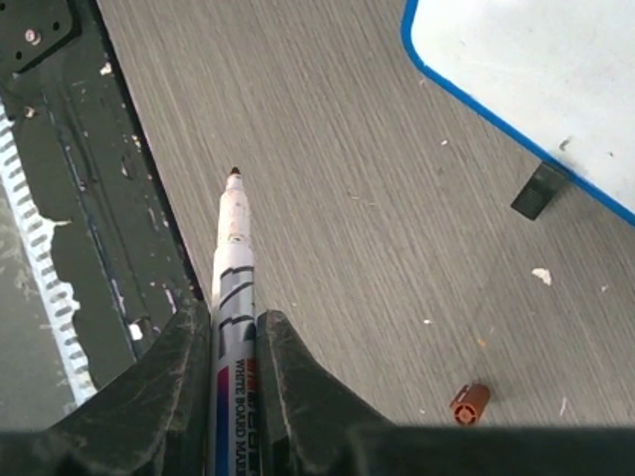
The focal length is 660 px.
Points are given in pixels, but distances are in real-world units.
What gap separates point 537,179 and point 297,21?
159 mm

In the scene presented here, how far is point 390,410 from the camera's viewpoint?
371 millimetres

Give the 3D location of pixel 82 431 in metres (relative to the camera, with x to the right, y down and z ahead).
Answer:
(-0.029, 0.023, 0.077)

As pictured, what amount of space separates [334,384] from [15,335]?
0.446 meters

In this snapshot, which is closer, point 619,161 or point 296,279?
point 619,161

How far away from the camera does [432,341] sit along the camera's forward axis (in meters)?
0.360

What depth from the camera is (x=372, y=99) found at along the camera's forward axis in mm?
365

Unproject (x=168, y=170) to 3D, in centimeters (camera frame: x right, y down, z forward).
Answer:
(-9.7, -4.4, 41.9)

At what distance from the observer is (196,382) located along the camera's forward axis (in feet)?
0.331

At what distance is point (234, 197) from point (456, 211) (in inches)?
8.03

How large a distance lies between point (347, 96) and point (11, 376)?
0.331 metres

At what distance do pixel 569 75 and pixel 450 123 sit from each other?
0.277ft

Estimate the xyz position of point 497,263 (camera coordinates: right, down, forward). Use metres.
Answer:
(0.090, 0.013, 0.345)

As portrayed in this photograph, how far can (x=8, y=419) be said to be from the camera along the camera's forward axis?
484mm

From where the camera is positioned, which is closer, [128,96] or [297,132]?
[297,132]

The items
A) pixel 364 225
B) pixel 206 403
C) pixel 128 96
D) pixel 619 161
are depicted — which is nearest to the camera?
pixel 206 403

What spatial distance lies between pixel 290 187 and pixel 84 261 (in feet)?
0.543

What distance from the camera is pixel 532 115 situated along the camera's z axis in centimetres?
30.0

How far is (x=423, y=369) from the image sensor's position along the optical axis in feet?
1.189

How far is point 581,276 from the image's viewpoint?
0.330 meters

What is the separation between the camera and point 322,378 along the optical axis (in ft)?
0.329

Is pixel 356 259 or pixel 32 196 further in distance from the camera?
pixel 32 196

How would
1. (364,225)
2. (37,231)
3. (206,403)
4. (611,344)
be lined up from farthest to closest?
(37,231), (364,225), (611,344), (206,403)
